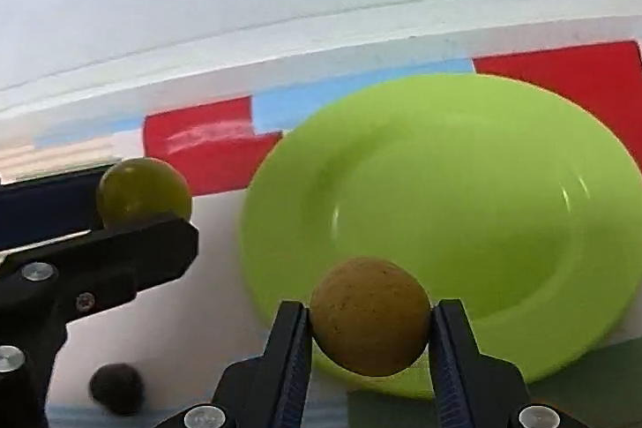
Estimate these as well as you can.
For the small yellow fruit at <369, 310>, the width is 2.5 cm.
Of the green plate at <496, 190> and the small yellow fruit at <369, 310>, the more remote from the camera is the green plate.
